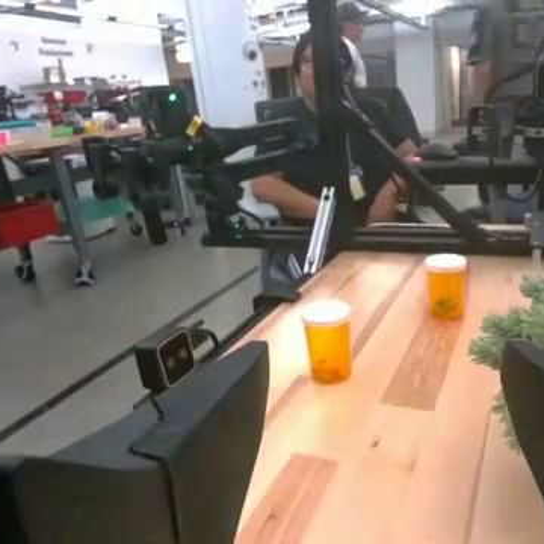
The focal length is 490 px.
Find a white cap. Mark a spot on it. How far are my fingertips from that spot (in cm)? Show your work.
Where the fingertips would meet: pixel (386, 358), depth ≈ 10.9 cm
White cap: pixel (327, 312), depth ≈ 44.1 cm
Forward = object depth − fingertip depth = 44.1 − 10.9 = 33.2 cm
Right of the fingertips ≈ -2.1 cm
Down from the fingertips ≈ 1.4 cm
Total distance = √(forward² + right² + down²) = √(33.2² + (-2.1)² + 1.4²) = 33.3 cm
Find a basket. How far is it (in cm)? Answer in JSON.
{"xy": [3, 225], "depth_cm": 302.1}
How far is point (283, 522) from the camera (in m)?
0.312
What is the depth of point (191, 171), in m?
0.867
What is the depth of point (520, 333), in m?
0.278
